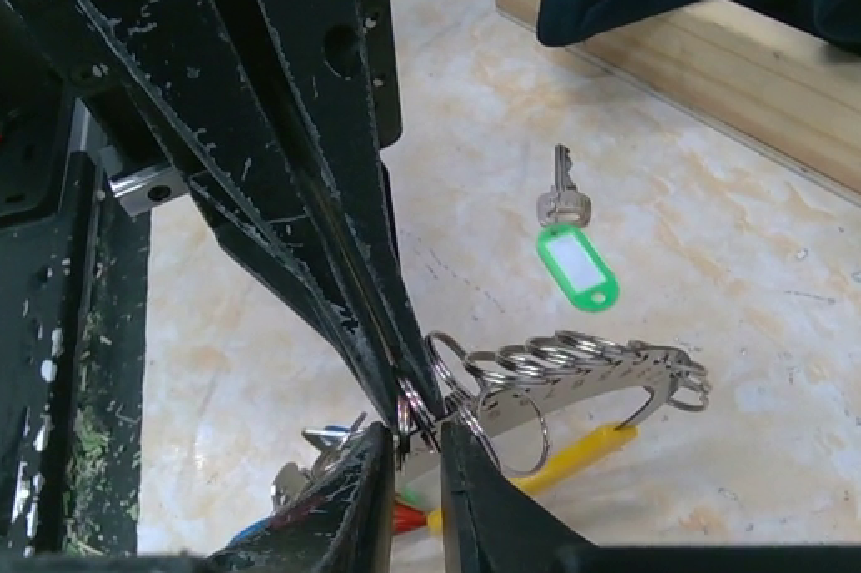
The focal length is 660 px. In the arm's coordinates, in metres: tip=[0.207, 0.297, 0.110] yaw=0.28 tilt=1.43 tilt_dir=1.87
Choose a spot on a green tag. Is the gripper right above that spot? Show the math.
Green tag: at (577, 265)
Going straight down, the gripper lands at: (422, 441)
Error right in the picture: about 0.057 m
Error up in the picture: about 0.122 m
Picture right, in the arm's axes = (cos(yaw), sin(yaw)) = (cos(0.28), sin(0.28)) = (0.961, 0.276)
Picture up, in the arm's axes = (-sin(yaw), cos(yaw)) = (-0.276, 0.961)
Move = error right * picture right + error up * picture up = 0.057 * (0.961, 0.276) + 0.122 * (-0.276, 0.961) = (0.021, 0.133) m
Goal = tip + move = (0.207, 0.297) + (0.021, 0.133) = (0.228, 0.430) m
Length of the move = sqrt(0.021^2 + 0.133^2) = 0.135 m
Lined up (within 0.02 m)? 0.135 >= 0.02, so no
